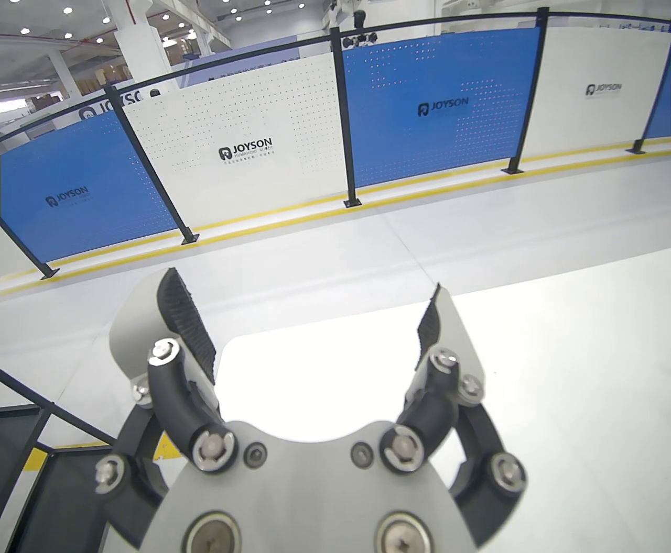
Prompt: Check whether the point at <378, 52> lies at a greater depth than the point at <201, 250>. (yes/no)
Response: No

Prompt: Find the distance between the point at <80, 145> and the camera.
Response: It's roughly 162 centimeters from the lens.

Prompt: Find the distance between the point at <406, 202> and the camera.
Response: It's 200 centimeters away.

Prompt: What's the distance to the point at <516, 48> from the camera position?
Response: 158 centimeters or so.

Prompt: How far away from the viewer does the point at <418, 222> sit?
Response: It's about 178 centimeters away.

